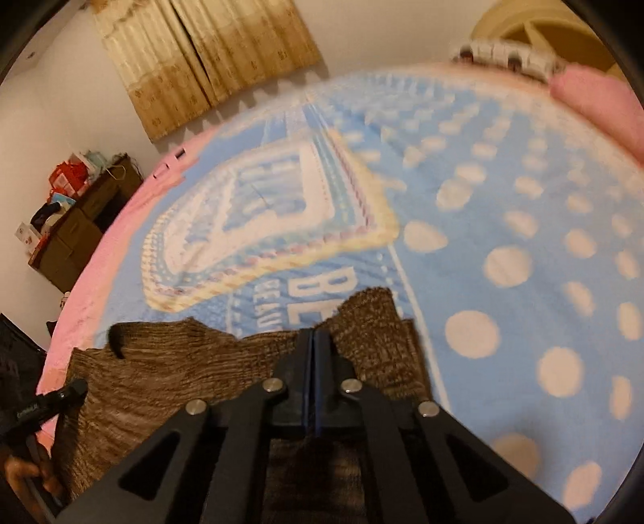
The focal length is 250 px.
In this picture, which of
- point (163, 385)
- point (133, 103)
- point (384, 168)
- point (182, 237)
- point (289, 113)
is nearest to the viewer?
point (163, 385)

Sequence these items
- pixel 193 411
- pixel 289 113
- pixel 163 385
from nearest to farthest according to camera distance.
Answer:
pixel 193 411, pixel 163 385, pixel 289 113

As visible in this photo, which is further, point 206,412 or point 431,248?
point 431,248

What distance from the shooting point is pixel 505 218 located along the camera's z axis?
0.135 metres

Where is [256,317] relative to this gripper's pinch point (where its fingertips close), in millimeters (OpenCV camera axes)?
(-38, -10, 29)

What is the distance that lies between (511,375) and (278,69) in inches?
78.92

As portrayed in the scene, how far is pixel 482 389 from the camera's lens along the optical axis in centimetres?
8.5

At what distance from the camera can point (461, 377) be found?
93mm

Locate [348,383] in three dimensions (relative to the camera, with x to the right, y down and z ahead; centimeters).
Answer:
(1.2, 3.6, 7.6)

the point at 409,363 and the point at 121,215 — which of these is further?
the point at 121,215

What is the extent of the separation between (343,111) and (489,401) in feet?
1.612

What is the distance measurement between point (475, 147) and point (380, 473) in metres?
0.290

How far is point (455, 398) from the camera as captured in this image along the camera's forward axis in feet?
0.290

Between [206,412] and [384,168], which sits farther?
[384,168]

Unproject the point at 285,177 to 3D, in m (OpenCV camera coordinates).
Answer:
(-0.032, -0.114, 0.272)

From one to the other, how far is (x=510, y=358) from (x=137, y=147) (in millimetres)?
2481

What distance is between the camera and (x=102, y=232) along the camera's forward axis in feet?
4.183

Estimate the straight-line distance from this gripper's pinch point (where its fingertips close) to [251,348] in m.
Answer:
0.039

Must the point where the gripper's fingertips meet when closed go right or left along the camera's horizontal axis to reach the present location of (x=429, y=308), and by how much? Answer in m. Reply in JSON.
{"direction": "right", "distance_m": 0.061}

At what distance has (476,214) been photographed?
0.480ft

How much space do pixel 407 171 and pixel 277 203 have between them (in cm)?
13.0

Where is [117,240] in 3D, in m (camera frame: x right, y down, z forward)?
(-0.410, -0.074, 0.400)

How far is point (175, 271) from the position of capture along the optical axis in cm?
23.1

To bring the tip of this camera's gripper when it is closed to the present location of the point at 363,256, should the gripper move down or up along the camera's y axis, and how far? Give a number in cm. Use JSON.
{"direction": "up", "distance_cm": 5.0}

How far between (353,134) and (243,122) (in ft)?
1.887

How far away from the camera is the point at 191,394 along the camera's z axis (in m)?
0.124

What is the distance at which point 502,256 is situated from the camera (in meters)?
0.120
